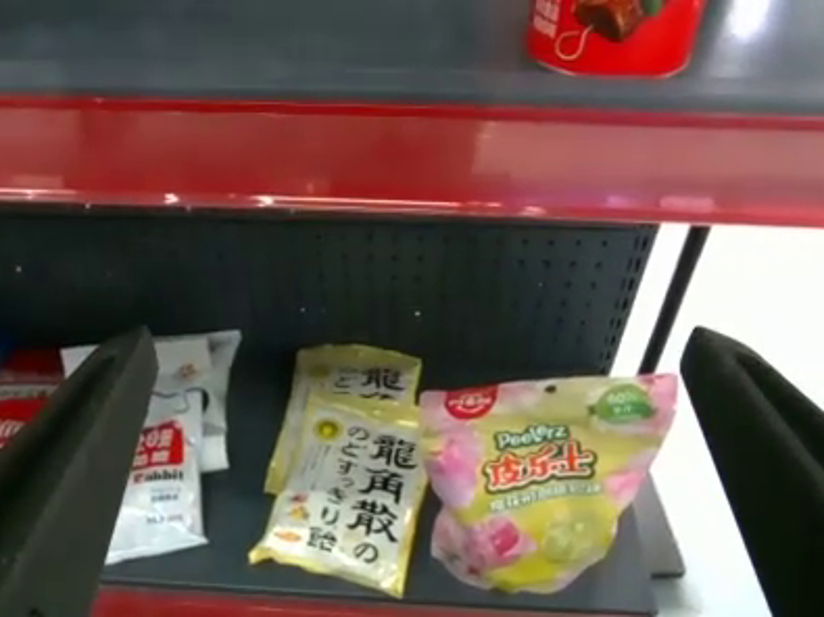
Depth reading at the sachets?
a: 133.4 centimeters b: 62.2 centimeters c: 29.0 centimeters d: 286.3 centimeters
b
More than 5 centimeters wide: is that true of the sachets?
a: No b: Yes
b
